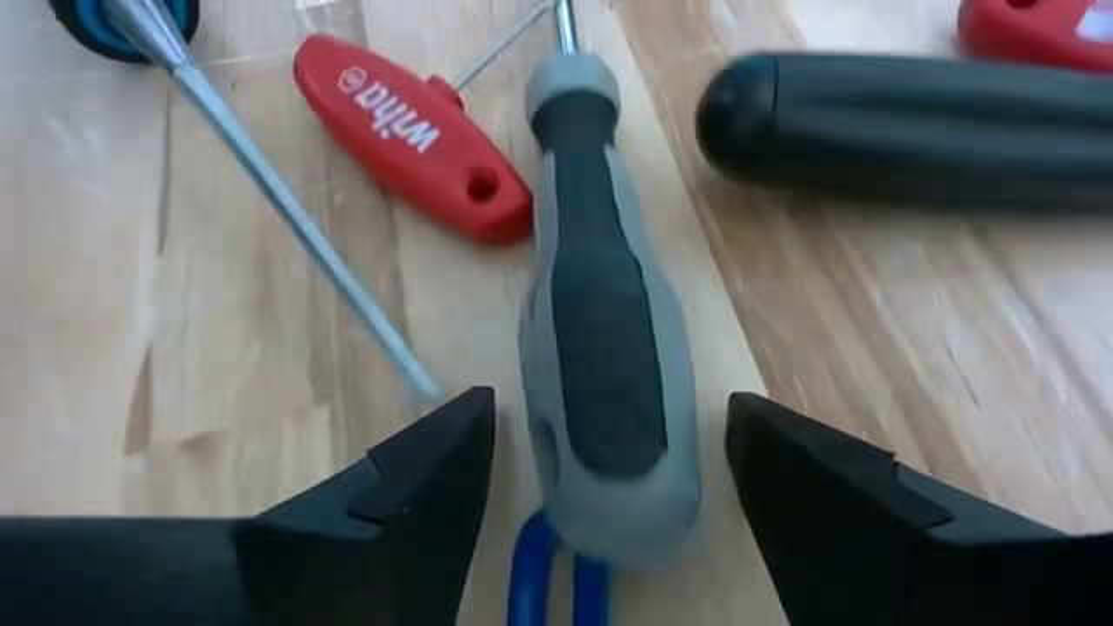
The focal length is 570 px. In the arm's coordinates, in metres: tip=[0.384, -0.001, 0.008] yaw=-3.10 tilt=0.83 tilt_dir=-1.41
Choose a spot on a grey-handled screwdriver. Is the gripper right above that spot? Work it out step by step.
Grey-handled screwdriver: pixel (599, 376)
Going straight down, the gripper lands at: (613, 416)
Error right in the image ≈ -0.001 m
Error up in the image ≈ -0.001 m
Image right, in the arm's axes = (cos(yaw), sin(yaw)) = (cos(-3.10), sin(-3.10)) = (-0.999, -0.042)
Image up, in the arm's axes = (-sin(yaw), cos(yaw)) = (0.042, -0.999)
Move = error right · image right + error up · image up = -0.001 · (-0.999, -0.042) + (-0.001) · (0.042, -0.999) = (0.001, 0.001) m
New position = tip + move = (0.384, -0.001) + (0.001, 0.001) = (0.385, 0.000) m
Distance to move = √(0.001² + 0.001²) = 0.001 m
Lined up (within 0.02 m)? 0.001 < 0.02, so yes
